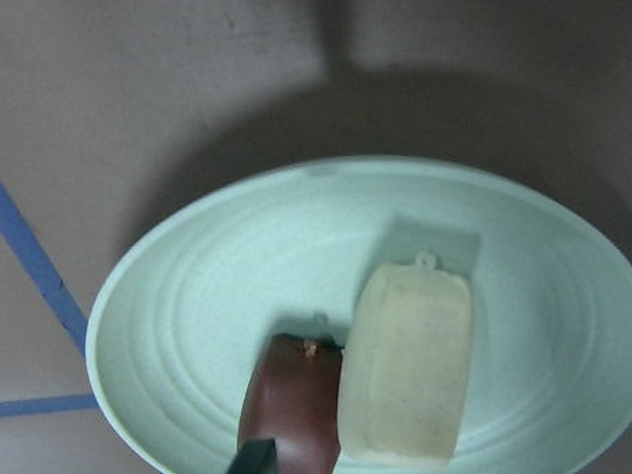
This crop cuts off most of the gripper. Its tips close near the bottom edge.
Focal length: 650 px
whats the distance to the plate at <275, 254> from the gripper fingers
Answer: The plate at <275, 254> is located 3.8 inches from the end effector's fingertips.
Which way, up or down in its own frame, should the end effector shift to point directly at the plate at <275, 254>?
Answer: In the gripper frame, pointing straight at the plate at <275, 254> requires the gripper to move up.
